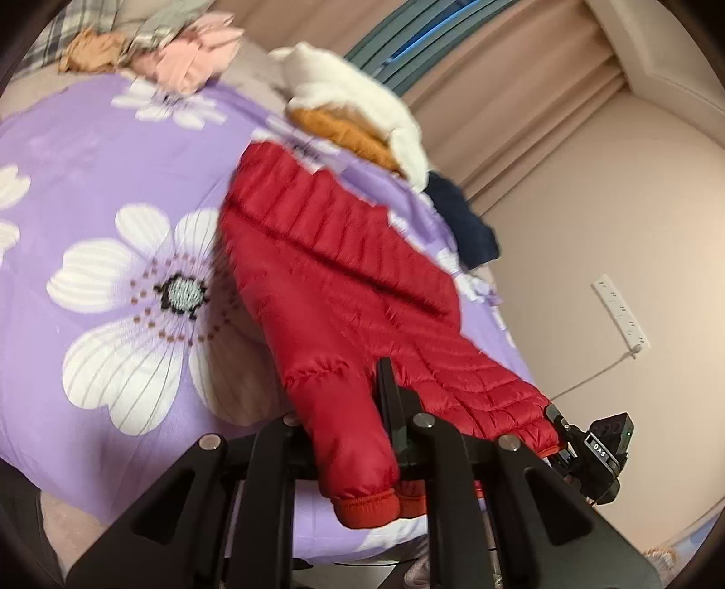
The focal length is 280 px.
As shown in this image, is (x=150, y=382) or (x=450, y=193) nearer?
(x=150, y=382)

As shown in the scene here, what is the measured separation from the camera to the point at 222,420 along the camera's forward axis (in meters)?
0.171

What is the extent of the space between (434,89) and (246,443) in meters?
1.528

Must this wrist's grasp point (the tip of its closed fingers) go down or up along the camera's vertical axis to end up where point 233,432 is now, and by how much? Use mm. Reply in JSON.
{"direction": "down", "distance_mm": 62}

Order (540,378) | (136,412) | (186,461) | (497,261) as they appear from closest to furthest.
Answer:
1. (186,461)
2. (136,412)
3. (540,378)
4. (497,261)

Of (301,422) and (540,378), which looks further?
(540,378)

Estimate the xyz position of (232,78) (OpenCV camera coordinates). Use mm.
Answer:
(-320, -542, 473)

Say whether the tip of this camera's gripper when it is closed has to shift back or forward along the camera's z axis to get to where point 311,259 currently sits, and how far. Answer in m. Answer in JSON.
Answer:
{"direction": "forward", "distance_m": 0.128}

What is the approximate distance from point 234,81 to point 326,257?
604mm

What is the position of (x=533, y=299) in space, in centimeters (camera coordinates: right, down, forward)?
(84.6, 0.4, 120.7)

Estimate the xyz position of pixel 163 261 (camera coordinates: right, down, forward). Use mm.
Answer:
(-182, -34, 209)

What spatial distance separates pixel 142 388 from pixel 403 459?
176 mm

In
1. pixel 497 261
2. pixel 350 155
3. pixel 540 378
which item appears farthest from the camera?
pixel 497 261

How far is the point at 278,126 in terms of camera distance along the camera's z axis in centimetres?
53.4

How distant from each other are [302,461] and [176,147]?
1.460 ft

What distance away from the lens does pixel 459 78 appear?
102.3 centimetres

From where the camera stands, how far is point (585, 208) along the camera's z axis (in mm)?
1062

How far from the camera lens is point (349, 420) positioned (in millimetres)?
75

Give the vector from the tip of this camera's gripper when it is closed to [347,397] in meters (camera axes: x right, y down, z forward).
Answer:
(-0.004, -0.004, -0.047)

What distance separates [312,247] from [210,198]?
17.4 cm

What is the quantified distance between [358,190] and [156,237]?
1.722 feet

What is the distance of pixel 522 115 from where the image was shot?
1.161m

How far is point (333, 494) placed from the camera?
62 mm

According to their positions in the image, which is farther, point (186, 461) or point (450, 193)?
point (450, 193)

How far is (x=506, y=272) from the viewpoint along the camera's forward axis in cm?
138.4

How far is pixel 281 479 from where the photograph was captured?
0.056 meters

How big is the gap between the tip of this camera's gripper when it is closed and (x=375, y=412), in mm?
48
